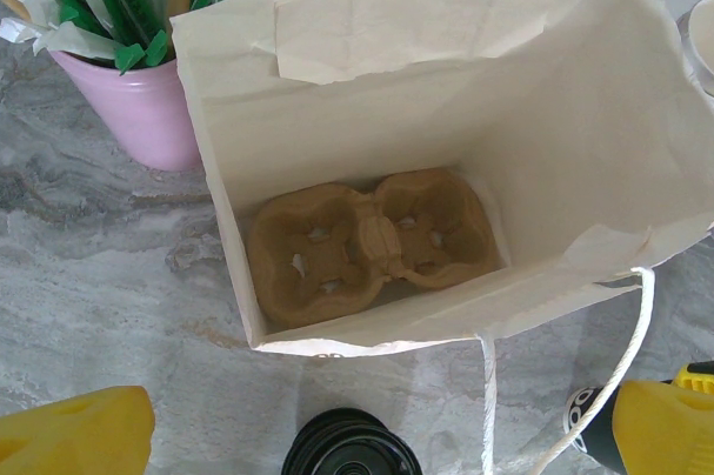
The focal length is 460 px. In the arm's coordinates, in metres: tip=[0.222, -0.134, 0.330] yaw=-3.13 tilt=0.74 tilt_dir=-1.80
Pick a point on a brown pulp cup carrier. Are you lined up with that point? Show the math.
Brown pulp cup carrier: at (368, 241)
Where the gripper would land if lowered straight down: (300, 372)
Error right in the picture ≈ 0.045 m
Error up in the picture ≈ 0.099 m
Picture right, in the arm's axes = (cos(yaw), sin(yaw)) = (cos(-3.13), sin(-3.13)) = (-1.000, -0.012)
Picture up, in the arm's axes = (-sin(yaw), cos(yaw)) = (0.012, -1.000)
Move = error right × picture right + error up × picture up = 0.045 × (-1.000, -0.012) + 0.099 × (0.012, -1.000) = (-0.044, -0.100) m
New position = tip + move = (0.222, -0.134) + (-0.044, -0.100) = (0.178, -0.234) m
Length of the move = √((-0.044)² + (-0.100)²) = 0.109 m
Lined up (within 0.02 m)? 0.109 ≥ 0.02, so no
